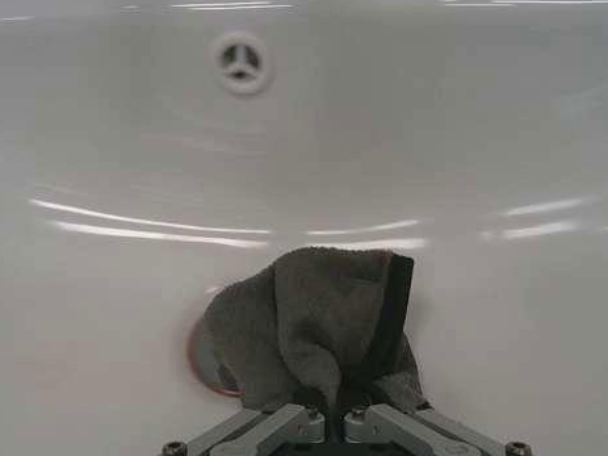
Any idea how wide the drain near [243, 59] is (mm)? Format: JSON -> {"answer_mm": 26}
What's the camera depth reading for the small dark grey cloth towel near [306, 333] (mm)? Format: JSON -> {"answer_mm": 192}
